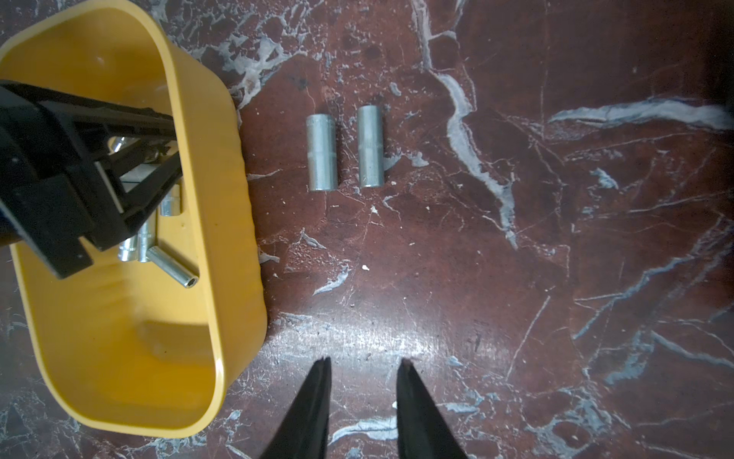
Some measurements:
To drag a cursor across this photo from the thin socket at <319, 123> to the short silver steel socket at <159, 257>, which way would you move the mouse, right or left? Return JSON.
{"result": "left"}
The gripper is over the short silver steel socket at <159, 257> and must go to the thin socket at <319, 123>. Which way across the image should it move, left or right? Return JSON.
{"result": "right"}
